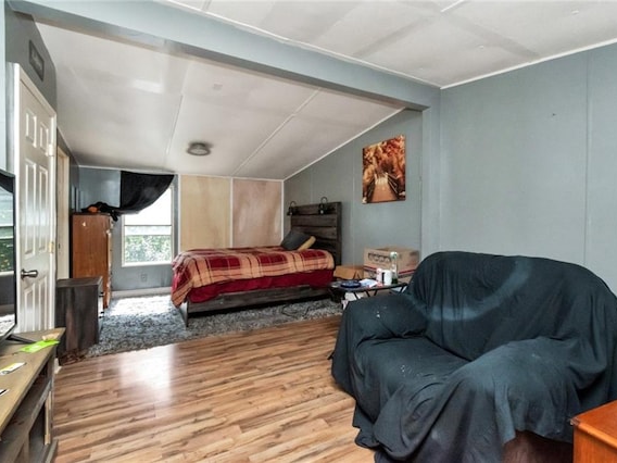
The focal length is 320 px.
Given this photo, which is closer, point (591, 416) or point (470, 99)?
point (591, 416)

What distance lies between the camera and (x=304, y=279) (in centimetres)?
465

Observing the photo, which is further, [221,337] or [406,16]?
[221,337]

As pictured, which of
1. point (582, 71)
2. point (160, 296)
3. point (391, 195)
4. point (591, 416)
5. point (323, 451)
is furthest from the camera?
point (160, 296)

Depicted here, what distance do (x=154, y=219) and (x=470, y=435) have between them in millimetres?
5838

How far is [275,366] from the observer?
274 cm

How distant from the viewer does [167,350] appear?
306 cm

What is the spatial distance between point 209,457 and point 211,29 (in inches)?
103

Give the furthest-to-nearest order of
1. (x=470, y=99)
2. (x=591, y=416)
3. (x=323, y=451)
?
1. (x=470, y=99)
2. (x=323, y=451)
3. (x=591, y=416)

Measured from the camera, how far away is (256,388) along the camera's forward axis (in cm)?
240

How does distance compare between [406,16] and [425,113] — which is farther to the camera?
[425,113]

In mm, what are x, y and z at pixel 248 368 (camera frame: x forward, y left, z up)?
(2699, 504, -1152)

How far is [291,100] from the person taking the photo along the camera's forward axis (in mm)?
3515

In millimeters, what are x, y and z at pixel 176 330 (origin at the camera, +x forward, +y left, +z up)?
(3630, 1485, -1120)

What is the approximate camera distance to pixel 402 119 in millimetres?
3793

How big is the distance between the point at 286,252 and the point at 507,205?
2.93m

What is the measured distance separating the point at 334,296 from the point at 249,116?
2.66 meters

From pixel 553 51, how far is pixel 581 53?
172 millimetres

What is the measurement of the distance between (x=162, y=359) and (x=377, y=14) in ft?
10.4

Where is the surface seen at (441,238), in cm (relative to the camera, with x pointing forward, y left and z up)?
(330, -137, -7)

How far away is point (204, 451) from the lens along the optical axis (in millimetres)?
1758

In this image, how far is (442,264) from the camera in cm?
243

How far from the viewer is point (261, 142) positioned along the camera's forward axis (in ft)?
15.4
